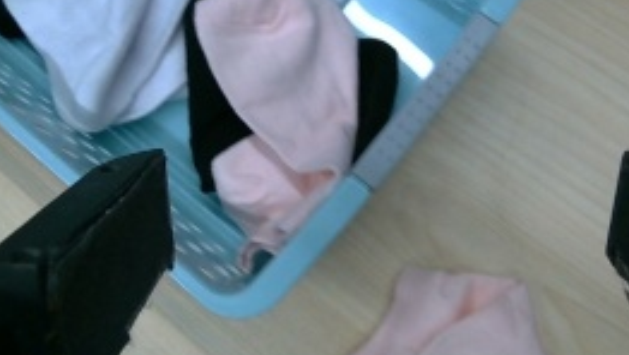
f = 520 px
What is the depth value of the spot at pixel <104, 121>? 254 millimeters
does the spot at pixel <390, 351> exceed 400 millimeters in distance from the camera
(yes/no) no
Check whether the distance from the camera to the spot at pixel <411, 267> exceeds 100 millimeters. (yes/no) yes
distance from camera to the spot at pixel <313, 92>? 255 millimeters
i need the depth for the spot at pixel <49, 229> 68 millimeters
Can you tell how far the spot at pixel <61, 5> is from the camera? 274 millimeters
